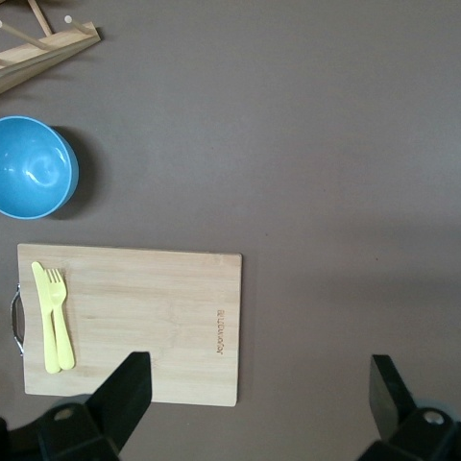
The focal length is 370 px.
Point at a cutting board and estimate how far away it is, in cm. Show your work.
Position in the image: (169, 304)
Edge pixels: (25, 319), (238, 330)
Span in pixels = sqrt((238 - 25)^2 + (330 - 319)^2) = 213 px
True span: about 32.4 cm
Depth = focal length * true span / span in pixels = 370 * 32.4 / 213 = 56.3 cm
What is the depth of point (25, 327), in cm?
56.4
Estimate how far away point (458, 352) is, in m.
0.572
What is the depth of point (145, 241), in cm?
55.4
